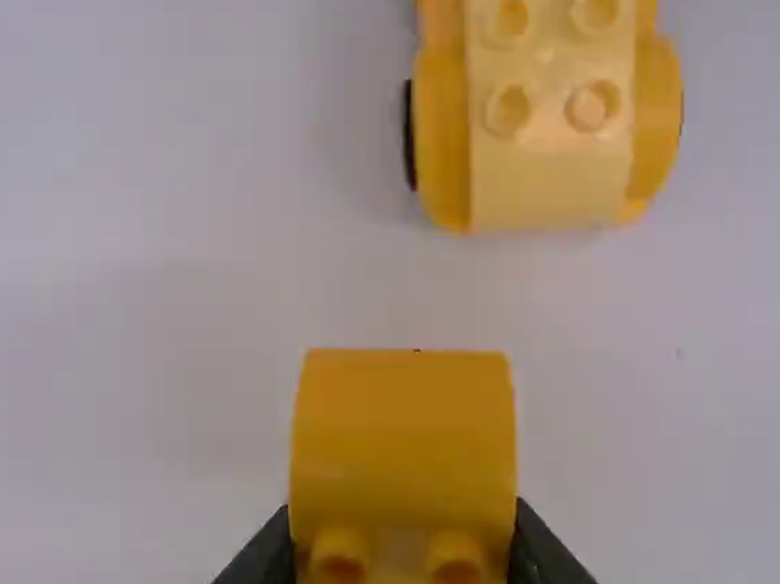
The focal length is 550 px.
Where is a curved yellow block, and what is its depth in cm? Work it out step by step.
Location: (403, 482)
Edge pixels: (290, 505), (515, 505)
Size in pixels = 515 - 290 = 225 px
True size ≈ 3.1 cm
Depth = focal length · true size / size in pixels = 550 · 3.1 / 225 = 7.6 cm
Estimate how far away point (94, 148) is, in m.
0.155
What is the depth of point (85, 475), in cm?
17.7
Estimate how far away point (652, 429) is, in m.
0.156
